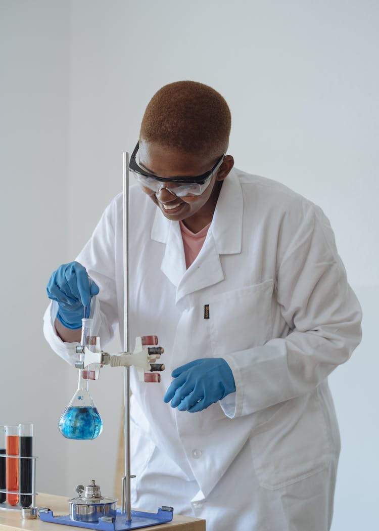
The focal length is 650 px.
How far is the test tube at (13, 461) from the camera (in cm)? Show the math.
Endpoints: (12, 427), (12, 506)
Physical span ≈ 17.8 cm
Apparent span = 506 - 427 = 79 px
Distance from the camera = focal length × physical span / apparent span = 650 × 17.8 / 79 = 146.5 cm
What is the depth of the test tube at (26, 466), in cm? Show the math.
Endpoints: (26, 424), (26, 508)
Physical span ≈ 18.2 cm
Apparent span = 508 - 424 = 84 px
Distance from the camera = focal length × physical span / apparent span = 650 × 18.2 / 84 = 140.8 cm
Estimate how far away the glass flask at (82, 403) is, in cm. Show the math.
Endpoints: (83, 318), (83, 440)
Physical span ≈ 24.2 cm
Apparent span = 440 - 318 = 122 px
Distance from the camera = focal length × physical span / apparent span = 650 × 24.2 / 122 = 128.9 cm
